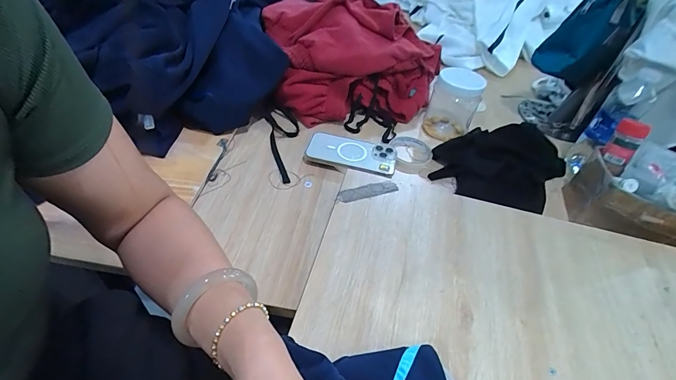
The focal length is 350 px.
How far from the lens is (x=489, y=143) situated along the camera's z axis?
674 mm

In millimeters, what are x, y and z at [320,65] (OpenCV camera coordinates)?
(-36, -251, 707)

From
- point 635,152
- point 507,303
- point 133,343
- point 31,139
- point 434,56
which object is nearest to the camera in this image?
point 31,139

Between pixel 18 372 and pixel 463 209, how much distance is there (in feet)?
1.712

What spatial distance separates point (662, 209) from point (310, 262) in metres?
0.511

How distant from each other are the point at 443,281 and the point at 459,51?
0.802 m

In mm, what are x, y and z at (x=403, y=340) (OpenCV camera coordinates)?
(72, 166, 387)

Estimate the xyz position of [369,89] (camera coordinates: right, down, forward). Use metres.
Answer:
(0.066, -0.211, 0.738)

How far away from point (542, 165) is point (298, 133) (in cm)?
45.5

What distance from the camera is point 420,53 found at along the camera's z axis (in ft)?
2.463

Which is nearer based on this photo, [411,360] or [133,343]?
[411,360]

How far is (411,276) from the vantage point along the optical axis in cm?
44.5

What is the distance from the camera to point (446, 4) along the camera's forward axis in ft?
3.733

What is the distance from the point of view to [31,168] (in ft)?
0.766

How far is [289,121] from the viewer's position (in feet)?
2.361

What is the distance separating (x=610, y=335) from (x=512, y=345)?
0.123 metres

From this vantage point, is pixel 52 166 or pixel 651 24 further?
pixel 651 24

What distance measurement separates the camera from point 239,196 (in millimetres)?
572

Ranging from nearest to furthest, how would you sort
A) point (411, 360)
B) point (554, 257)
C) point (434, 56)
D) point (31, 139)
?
point (31, 139) → point (411, 360) → point (554, 257) → point (434, 56)

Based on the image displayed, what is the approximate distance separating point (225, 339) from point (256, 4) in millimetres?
740

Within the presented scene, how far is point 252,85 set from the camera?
2.207ft

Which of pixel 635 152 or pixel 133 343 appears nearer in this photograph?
pixel 133 343

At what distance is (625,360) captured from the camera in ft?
1.277
